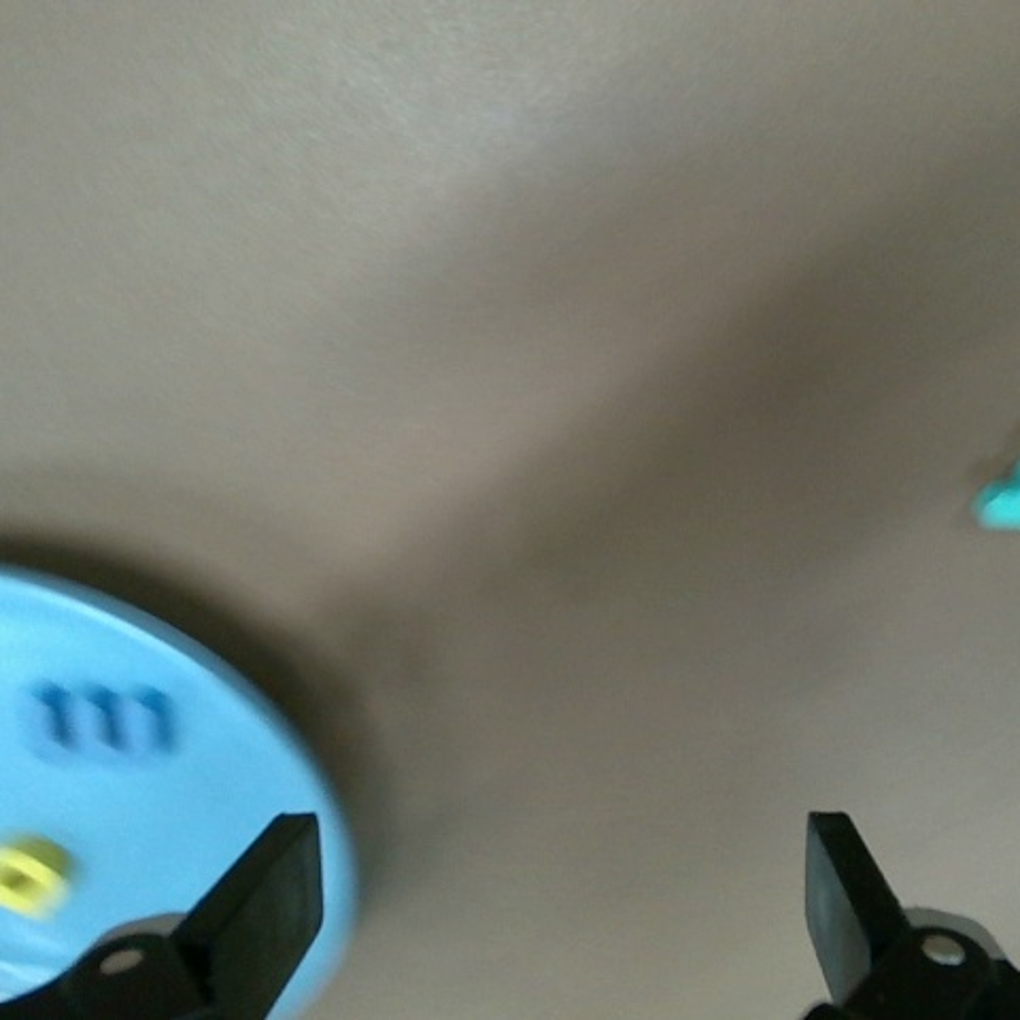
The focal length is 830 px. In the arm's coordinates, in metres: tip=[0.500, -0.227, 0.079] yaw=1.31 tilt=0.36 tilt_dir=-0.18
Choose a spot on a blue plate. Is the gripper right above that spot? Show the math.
Blue plate: at (94, 738)
Going straight down, the gripper lands at: (572, 606)
Gap right in the picture ≈ -0.145 m
Gap up in the picture ≈ -0.036 m
Picture right, in the arm's axes = (cos(yaw), sin(yaw)) = (cos(1.31), sin(1.31)) = (0.258, 0.966)
Picture up, in the arm's axes = (-sin(yaw), cos(yaw)) = (-0.966, 0.258)
Move = gap right · picture right + gap up · picture up = -0.145 · (0.258, 0.966) + (-0.036) · (-0.966, 0.258) = (-0.003, -0.149) m
Target = tip + move = (0.500, -0.227) + (-0.003, -0.149) = (0.497, -0.376) m
Length of the move = √((-0.003)² + (-0.149)²) = 0.149 m
Lined up (within 0.02 m)? 0.149 ≥ 0.02, so no
